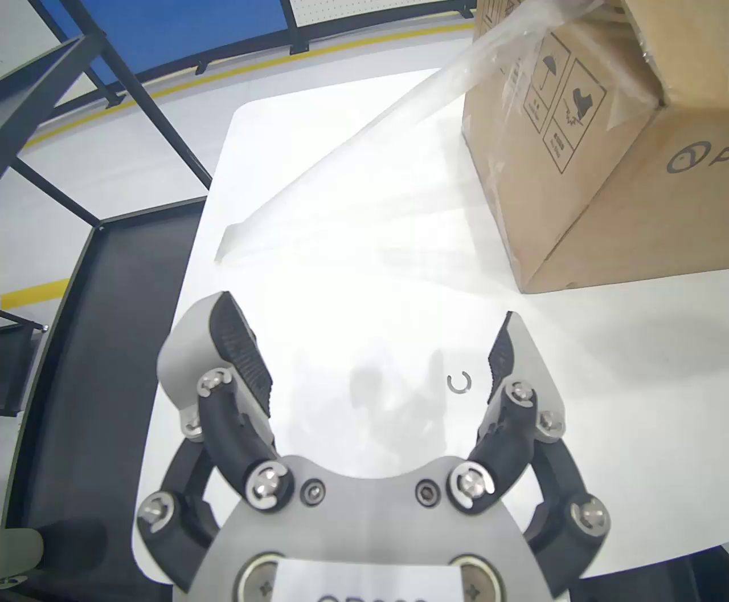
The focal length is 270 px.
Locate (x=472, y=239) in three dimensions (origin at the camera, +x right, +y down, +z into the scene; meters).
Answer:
(0.099, -0.060, 0.261)

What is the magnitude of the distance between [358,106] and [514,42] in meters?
0.283

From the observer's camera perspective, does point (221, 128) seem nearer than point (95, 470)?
No

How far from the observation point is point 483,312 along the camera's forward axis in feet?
0.757

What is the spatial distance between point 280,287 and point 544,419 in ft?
0.794

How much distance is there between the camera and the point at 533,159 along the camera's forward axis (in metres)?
0.176

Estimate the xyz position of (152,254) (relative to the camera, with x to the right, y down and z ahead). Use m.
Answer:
(-0.492, -0.105, 0.594)

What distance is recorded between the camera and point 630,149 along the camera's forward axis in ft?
0.349

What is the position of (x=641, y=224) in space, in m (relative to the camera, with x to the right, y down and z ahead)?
(0.163, -0.046, 0.153)

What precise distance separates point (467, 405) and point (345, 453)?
0.325 feet

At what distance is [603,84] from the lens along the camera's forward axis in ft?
0.350

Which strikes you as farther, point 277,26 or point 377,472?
point 277,26

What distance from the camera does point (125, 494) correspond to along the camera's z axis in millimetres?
391

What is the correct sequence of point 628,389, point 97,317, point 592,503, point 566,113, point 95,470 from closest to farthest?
point 592,503, point 566,113, point 628,389, point 95,470, point 97,317

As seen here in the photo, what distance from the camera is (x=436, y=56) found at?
59.87 inches

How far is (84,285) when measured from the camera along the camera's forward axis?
0.582m

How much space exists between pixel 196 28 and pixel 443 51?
1.537m

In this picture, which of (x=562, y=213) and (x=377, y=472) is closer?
(x=562, y=213)

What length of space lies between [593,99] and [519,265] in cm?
12.6

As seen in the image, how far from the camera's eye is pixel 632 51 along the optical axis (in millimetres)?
104

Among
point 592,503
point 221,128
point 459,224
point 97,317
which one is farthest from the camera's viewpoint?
point 221,128

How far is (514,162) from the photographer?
8.01 inches

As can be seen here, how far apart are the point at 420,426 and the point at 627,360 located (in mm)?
168
